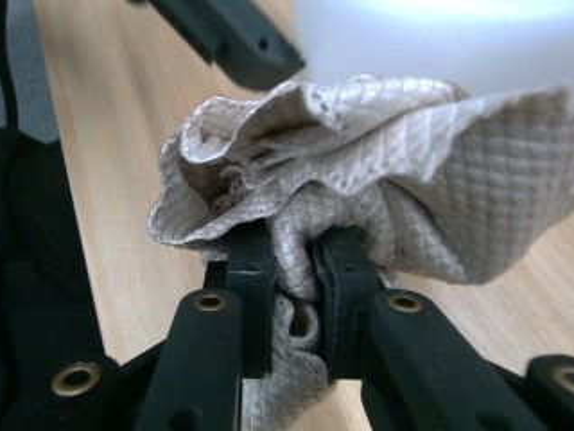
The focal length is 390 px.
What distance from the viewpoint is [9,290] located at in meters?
0.228

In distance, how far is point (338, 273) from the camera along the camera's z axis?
7.5 cm

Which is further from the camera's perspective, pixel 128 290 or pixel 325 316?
pixel 128 290

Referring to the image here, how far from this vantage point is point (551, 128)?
0.246 feet

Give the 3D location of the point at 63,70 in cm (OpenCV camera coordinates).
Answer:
(-14.4, -9.3, 23.8)

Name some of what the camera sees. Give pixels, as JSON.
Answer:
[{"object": "bunched pale quilted cloth", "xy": [375, 180]}]

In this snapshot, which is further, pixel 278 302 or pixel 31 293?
pixel 31 293

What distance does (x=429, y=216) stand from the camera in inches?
3.62

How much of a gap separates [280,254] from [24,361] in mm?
221

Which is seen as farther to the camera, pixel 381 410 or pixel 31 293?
pixel 31 293

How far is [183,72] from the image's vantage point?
0.738 ft

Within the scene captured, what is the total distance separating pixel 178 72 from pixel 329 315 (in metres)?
0.194

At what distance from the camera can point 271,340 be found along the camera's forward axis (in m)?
0.083

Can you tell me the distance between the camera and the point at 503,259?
89mm

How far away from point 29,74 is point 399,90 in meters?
1.342

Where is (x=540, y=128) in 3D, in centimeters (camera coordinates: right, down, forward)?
(4.6, -1.6, 7.5)

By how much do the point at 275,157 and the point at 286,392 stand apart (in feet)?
0.171

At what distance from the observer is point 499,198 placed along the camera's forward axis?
8.1cm
